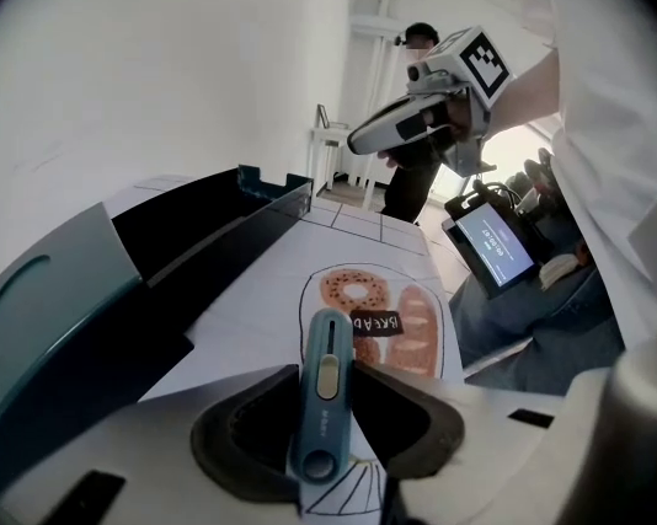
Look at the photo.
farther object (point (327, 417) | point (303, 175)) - point (303, 175)
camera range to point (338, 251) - 20.7cm
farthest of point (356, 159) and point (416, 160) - point (356, 159)
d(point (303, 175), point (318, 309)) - 144.5cm
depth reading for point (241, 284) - 14.7cm
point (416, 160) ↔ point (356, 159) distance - 254.0cm
